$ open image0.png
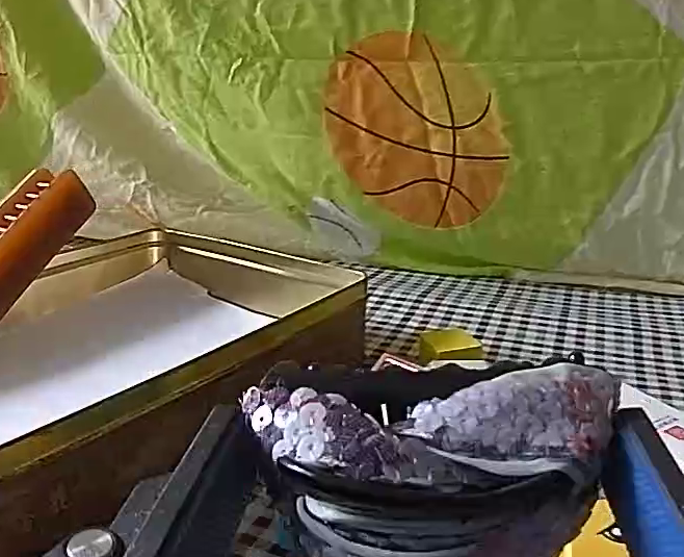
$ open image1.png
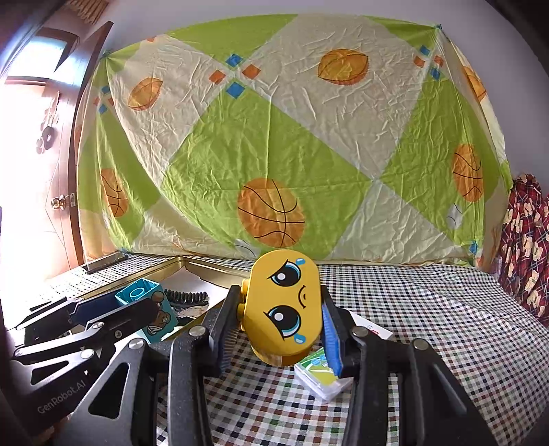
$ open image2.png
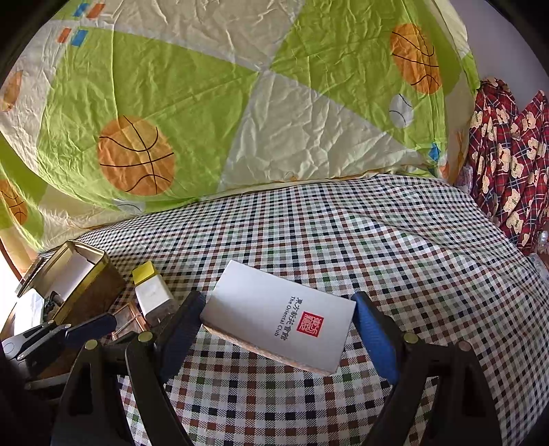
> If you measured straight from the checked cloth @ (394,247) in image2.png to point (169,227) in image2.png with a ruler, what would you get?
I'd say 32.8 cm.
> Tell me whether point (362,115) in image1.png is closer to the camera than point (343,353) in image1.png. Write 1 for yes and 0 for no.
0
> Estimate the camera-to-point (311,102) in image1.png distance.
Its depth is about 40.5 cm.
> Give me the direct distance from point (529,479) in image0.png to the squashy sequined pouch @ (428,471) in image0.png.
Somewhere around 1.6 cm.
